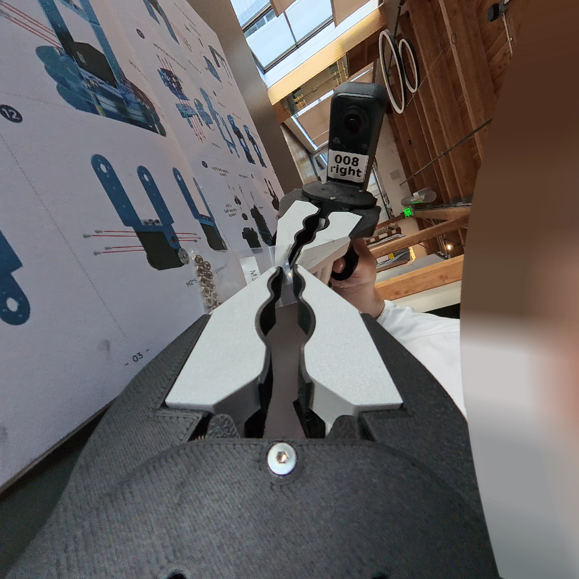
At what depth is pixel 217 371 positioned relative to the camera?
2.88 inches

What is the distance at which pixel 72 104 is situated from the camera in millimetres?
94

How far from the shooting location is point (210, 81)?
0.250 m

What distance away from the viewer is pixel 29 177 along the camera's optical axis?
78 millimetres

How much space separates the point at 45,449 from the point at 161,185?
11.4 centimetres

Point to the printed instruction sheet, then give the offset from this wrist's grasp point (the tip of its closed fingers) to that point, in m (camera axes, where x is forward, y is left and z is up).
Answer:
(78,297), offset (-0.071, 0.070, -0.017)

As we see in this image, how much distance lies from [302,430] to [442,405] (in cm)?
15.1

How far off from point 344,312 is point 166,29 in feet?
0.887

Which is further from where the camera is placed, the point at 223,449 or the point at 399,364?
the point at 399,364

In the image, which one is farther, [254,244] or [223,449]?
[254,244]

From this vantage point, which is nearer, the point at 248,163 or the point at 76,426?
the point at 76,426

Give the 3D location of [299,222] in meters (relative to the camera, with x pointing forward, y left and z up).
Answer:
(0.194, -0.008, 0.053)

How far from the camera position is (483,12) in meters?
3.118

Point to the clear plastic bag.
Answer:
(219, 275)

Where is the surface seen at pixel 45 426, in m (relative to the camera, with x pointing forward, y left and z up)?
(0.067, 0.067, -0.038)

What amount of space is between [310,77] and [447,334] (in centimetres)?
635.4

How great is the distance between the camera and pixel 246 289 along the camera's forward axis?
0.111m

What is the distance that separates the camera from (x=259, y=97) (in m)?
0.417

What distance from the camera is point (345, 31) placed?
4500 millimetres
